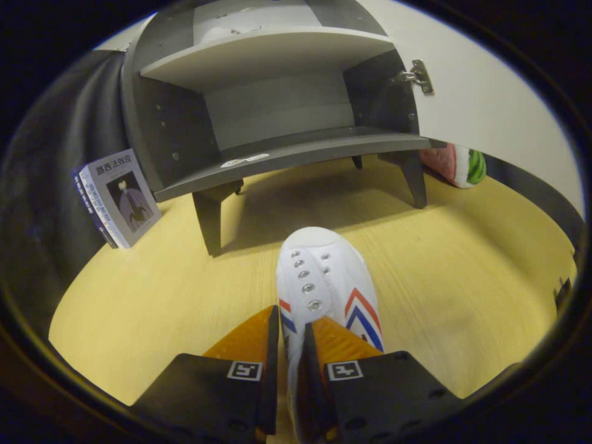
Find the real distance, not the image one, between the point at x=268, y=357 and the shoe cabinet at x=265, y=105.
Straight line: 504 mm.

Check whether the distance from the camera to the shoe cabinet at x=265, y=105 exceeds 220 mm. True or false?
True

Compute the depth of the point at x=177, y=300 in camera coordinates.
208 mm or so.

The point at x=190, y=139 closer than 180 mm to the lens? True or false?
False

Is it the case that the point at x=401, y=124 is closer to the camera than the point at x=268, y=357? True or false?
False

